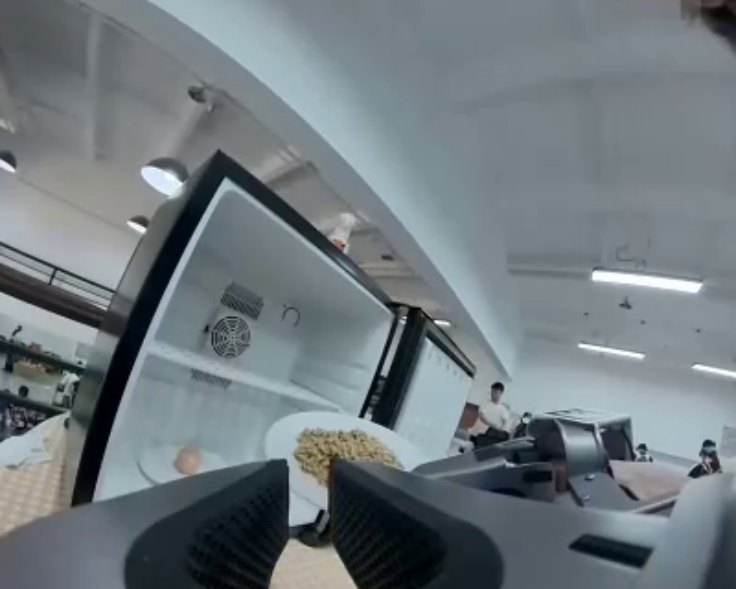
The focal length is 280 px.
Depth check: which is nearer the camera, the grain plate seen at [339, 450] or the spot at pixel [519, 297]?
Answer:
the grain plate seen at [339, 450]
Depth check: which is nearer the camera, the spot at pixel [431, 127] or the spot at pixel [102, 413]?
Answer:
the spot at pixel [102, 413]
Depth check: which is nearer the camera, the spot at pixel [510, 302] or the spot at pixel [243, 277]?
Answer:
the spot at pixel [243, 277]
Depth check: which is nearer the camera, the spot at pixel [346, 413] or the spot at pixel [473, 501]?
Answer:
the spot at pixel [473, 501]
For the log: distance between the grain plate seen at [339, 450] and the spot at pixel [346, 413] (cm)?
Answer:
27.4 centimeters
